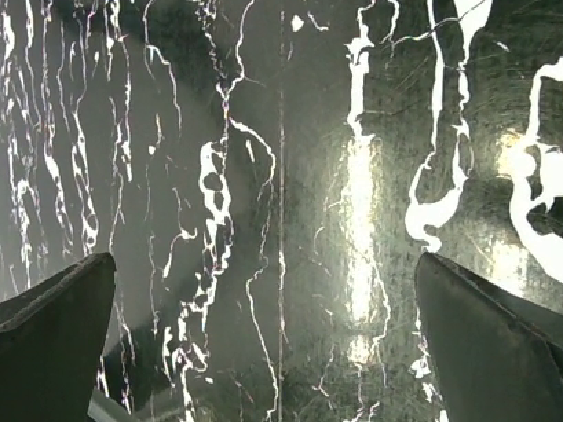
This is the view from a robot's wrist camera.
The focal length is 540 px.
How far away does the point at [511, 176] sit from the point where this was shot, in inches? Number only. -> 6.9
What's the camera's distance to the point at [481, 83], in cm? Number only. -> 17.9
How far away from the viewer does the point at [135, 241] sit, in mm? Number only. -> 357
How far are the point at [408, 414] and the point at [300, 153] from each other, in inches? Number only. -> 4.6
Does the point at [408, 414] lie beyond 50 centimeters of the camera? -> No
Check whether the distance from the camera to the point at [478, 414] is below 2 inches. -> No
